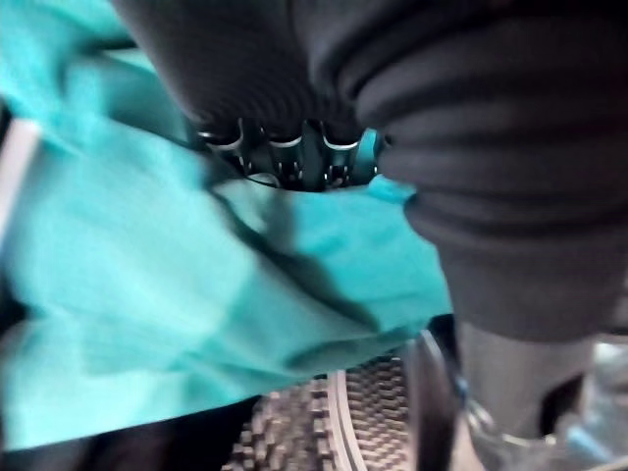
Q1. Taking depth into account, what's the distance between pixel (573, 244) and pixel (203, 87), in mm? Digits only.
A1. 95

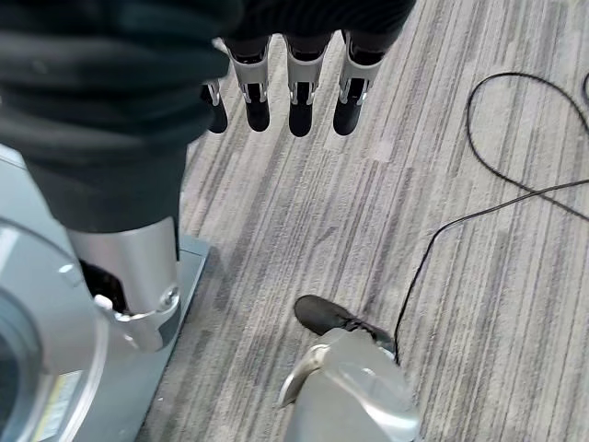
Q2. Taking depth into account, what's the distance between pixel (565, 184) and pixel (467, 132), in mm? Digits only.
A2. 209

